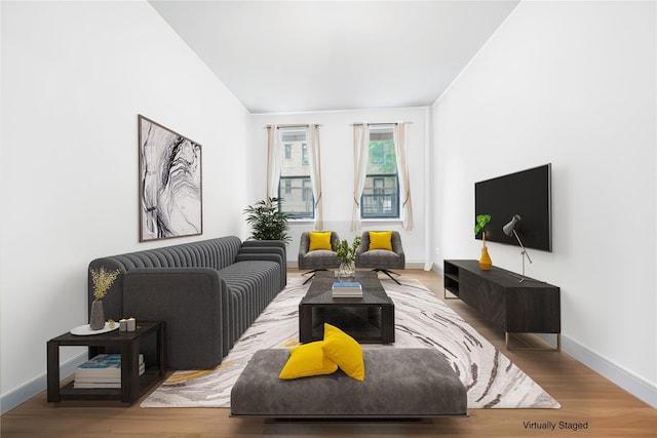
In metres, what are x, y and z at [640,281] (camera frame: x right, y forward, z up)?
(1.96, 2.05, -0.39)

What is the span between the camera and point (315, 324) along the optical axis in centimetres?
325

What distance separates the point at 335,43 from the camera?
4.16 m

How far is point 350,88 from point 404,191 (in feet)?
7.62

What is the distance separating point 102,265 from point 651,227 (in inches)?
145

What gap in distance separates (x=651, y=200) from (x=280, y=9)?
357 centimetres

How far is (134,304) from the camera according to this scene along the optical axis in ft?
7.83

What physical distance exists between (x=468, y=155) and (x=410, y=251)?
2604 millimetres

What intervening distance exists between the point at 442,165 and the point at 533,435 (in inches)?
195

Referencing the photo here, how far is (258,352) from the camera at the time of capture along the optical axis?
2096 mm

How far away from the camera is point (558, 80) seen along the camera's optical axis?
9.16 feet

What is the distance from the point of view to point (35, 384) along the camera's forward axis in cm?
211

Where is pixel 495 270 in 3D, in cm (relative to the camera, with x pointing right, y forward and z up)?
(183, 358, -56)

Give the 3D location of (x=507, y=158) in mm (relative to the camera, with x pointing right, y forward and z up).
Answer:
(2017, 3670, 682)

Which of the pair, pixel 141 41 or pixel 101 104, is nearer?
pixel 101 104

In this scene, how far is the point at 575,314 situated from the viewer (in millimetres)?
2648

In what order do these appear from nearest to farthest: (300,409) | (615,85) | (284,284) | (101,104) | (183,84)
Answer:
(300,409)
(615,85)
(101,104)
(183,84)
(284,284)

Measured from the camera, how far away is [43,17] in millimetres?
2186

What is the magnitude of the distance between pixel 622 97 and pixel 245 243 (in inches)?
179

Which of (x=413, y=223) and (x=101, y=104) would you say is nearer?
(x=101, y=104)

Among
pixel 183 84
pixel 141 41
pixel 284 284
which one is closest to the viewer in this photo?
pixel 141 41

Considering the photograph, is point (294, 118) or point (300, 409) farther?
point (294, 118)

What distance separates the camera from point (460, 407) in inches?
66.7
